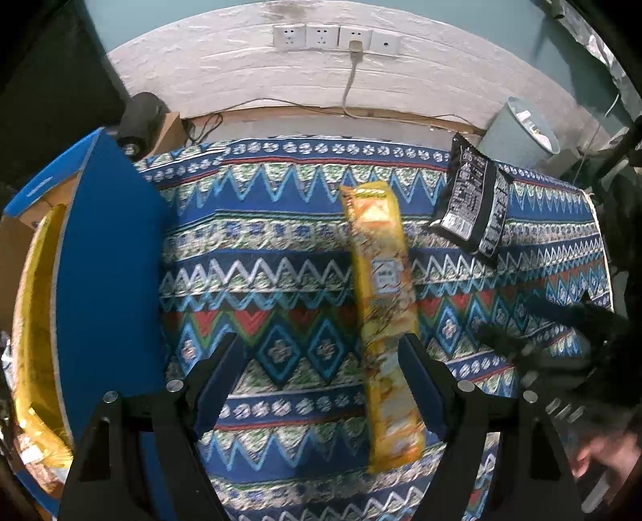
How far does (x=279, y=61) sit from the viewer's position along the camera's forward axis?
1.629 feet

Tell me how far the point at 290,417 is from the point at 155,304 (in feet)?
0.442

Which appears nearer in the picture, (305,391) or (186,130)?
(305,391)

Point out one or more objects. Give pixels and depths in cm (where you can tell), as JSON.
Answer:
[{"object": "long yellow snack pack", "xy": [381, 313], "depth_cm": 15.4}, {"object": "grey waste bin", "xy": [521, 132]}, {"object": "black snack bag", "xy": [474, 200], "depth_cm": 17.8}, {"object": "blue cardboard box", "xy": [104, 280]}, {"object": "patterned tablecloth", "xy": [280, 249], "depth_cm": 17.8}]

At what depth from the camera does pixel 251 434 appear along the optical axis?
0.456 feet

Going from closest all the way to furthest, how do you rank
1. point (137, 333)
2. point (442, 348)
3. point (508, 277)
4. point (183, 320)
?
point (137, 333)
point (183, 320)
point (442, 348)
point (508, 277)

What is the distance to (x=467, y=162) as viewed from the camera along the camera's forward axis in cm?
17.9

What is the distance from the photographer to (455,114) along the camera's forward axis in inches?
25.87

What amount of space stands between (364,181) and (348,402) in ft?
0.586

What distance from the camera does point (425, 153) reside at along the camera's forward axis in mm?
204

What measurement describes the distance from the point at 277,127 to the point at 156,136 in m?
0.382

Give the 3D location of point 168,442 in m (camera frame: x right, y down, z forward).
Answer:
(-0.041, 0.047, 0.046)

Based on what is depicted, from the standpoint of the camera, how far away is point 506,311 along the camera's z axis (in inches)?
7.77

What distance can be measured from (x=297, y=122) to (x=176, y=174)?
624mm

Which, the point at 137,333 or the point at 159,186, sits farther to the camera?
the point at 159,186

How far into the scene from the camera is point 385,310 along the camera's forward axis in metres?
0.155

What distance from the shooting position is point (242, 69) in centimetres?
50.7

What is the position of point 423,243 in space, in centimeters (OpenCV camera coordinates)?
(9.1, -2.4, 20.1)
